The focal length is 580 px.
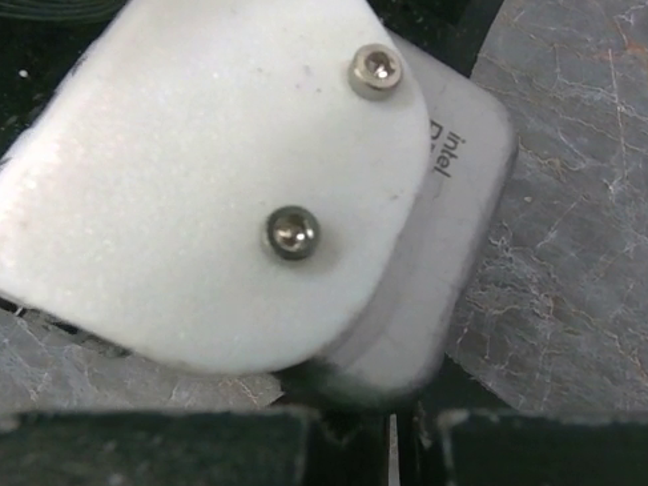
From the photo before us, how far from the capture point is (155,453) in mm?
34

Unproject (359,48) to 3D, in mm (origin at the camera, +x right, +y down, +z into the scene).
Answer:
(4, -20, 58)

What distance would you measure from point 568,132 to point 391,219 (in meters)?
0.233

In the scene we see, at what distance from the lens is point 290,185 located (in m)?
0.055

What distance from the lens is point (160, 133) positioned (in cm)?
5.3

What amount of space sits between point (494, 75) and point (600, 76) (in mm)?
53

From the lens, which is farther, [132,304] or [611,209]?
[611,209]

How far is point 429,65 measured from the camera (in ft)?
0.219

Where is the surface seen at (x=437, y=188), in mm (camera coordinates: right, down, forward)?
(13, -6, 64)

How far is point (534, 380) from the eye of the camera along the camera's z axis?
0.218m

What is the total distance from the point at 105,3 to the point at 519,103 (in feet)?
0.698

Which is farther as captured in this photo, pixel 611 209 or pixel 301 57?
pixel 611 209

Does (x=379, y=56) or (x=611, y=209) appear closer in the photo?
(x=379, y=56)

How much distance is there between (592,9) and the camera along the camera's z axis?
284mm

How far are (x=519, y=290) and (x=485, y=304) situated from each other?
0.016 meters

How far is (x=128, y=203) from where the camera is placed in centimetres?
5.2

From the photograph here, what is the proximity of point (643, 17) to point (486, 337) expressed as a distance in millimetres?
191

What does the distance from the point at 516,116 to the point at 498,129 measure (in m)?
0.215

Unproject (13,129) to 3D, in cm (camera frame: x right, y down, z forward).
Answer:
(-4.9, -1.8, 9.8)

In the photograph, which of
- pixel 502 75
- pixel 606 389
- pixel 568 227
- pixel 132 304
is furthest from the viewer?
pixel 502 75

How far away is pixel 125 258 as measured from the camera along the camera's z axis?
5.1 cm

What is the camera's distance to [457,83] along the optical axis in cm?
6.7

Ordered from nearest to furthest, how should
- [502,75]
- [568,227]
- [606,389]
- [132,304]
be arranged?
[132,304]
[606,389]
[568,227]
[502,75]
